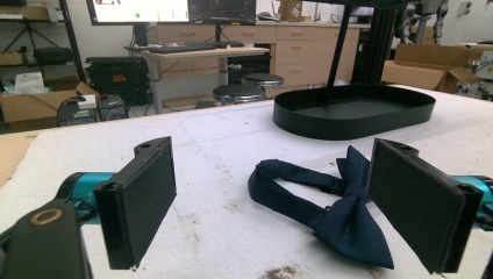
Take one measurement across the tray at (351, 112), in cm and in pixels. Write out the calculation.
True size ≈ 25.8 cm
Opposite edges: (273, 120), (434, 103)
Size in the image = √((434 − 273)² + (120 − 103)²) = 162 px
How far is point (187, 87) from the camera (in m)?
1.94
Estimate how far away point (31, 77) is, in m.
2.04
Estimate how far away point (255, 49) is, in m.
1.71
